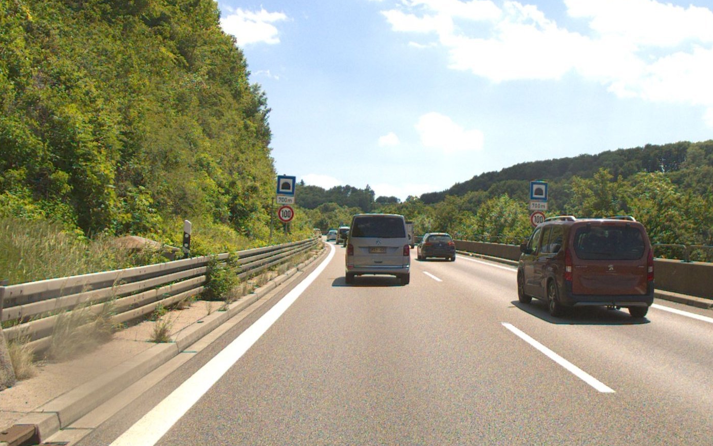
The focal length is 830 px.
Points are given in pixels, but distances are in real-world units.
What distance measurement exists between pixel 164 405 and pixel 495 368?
150 inches

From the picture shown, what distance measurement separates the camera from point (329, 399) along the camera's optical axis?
7390 millimetres

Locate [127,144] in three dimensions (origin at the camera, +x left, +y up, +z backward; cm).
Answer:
(636, 210, -2340)

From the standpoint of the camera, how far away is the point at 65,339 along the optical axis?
8739 millimetres

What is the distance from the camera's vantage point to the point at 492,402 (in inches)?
295

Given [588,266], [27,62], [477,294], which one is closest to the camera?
[588,266]

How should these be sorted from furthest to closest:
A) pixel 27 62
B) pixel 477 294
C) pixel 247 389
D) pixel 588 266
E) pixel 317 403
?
1. pixel 477 294
2. pixel 27 62
3. pixel 588 266
4. pixel 247 389
5. pixel 317 403

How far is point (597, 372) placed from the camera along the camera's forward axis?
9033 millimetres

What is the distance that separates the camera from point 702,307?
17.0 metres

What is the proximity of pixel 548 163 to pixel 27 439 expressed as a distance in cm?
3490

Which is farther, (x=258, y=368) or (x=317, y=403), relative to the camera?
(x=258, y=368)

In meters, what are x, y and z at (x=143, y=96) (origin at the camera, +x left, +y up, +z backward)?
(6.90, 3.89, -27.17)

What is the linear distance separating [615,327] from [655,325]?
804mm

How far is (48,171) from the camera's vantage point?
55.6ft

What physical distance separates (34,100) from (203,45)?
29.2 meters

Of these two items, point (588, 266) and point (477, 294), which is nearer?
point (588, 266)

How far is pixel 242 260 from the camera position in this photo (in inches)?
814

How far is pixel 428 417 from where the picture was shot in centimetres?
680

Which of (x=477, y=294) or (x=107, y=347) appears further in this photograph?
(x=477, y=294)

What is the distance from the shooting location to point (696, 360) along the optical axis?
994 cm

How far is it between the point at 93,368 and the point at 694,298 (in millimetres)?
13815

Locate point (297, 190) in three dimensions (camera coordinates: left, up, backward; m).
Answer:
(2.69, 1.40, -38.14)

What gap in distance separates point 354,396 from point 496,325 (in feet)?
20.6
